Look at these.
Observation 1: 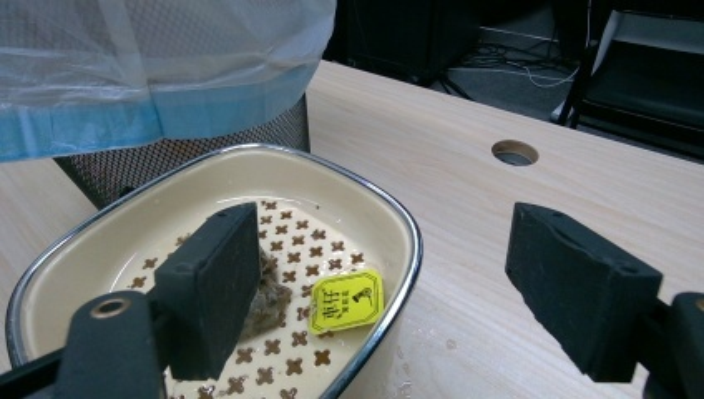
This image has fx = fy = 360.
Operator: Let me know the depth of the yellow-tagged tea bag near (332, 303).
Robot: 6.1 inches
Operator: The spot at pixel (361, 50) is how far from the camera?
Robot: 74.1 inches
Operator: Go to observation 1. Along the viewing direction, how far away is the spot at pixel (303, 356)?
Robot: 5.6 inches
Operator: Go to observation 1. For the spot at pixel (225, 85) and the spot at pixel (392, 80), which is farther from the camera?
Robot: the spot at pixel (392, 80)
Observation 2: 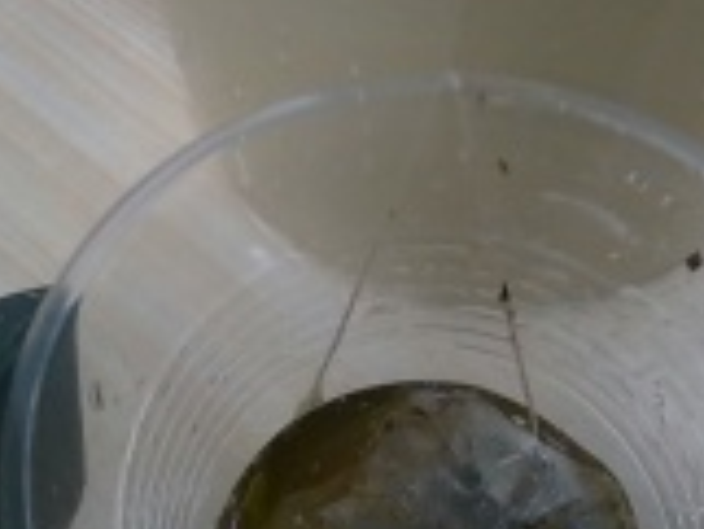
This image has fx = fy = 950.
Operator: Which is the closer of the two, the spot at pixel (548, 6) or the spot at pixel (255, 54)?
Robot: the spot at pixel (548, 6)
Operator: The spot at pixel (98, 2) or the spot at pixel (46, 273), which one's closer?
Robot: the spot at pixel (46, 273)
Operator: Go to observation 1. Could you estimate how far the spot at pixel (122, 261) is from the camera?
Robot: 6.9 inches
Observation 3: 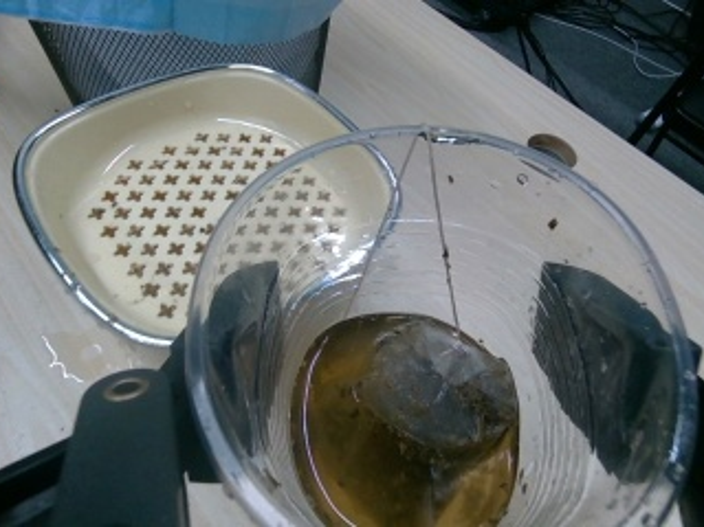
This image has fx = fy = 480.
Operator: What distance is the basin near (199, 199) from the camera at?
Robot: 9.2 inches
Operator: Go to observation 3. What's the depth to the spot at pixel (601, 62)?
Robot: 70.7 inches
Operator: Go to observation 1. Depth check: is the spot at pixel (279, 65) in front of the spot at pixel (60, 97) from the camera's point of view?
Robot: no
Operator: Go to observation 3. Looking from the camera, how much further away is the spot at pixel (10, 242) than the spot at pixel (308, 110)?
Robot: 2.9 inches
